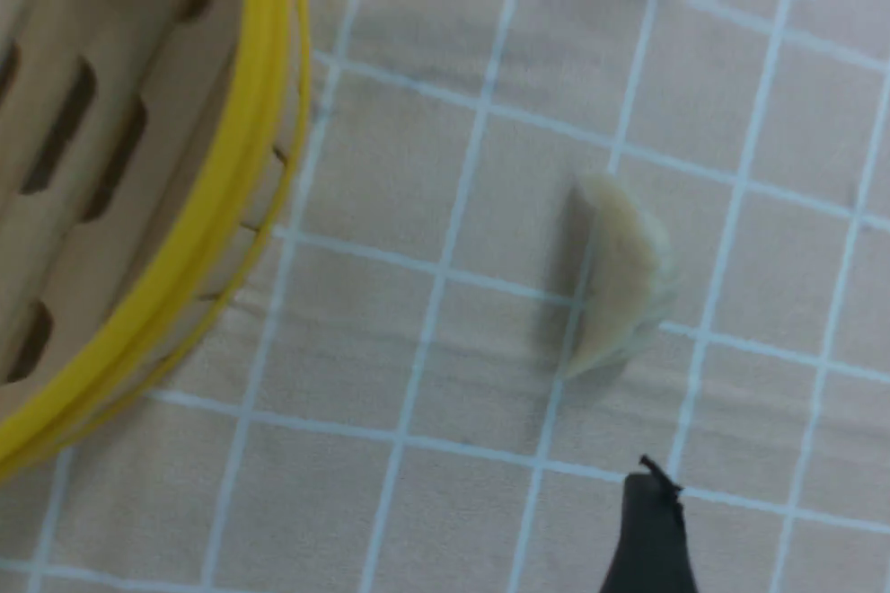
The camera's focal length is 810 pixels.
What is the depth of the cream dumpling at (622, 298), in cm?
24.3
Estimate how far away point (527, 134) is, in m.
0.237
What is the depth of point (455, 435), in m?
0.230
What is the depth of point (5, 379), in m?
0.179
